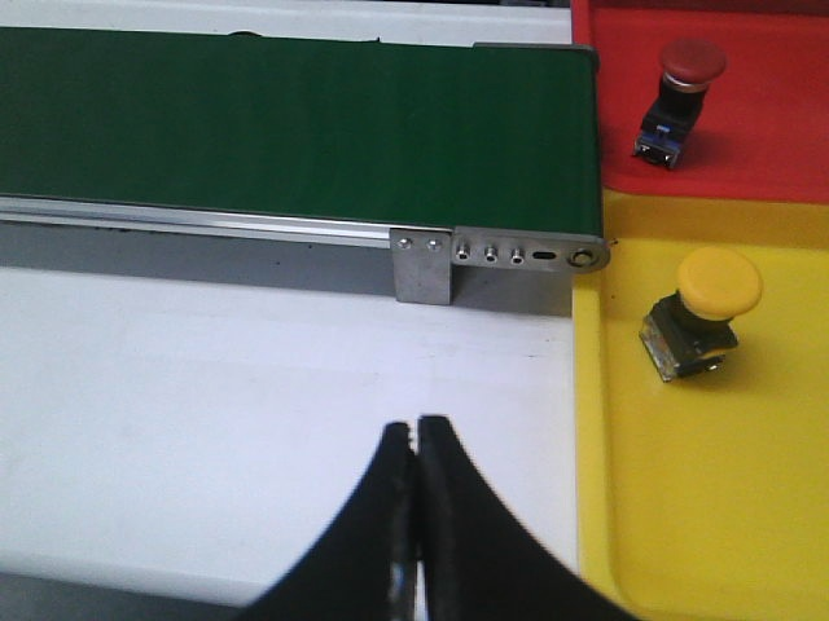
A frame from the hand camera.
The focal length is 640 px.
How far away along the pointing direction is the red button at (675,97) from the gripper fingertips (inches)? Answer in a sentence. Measured along the approach axis, the fingertips are short of the red button at (675,97) by 12.5 inches.
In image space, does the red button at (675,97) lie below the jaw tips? No.
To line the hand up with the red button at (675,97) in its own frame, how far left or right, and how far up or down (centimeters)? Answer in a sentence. Aligning the claw with the red button at (675,97) in the tool frame takes 15.8 centimeters to the right and 4.6 centimeters up.
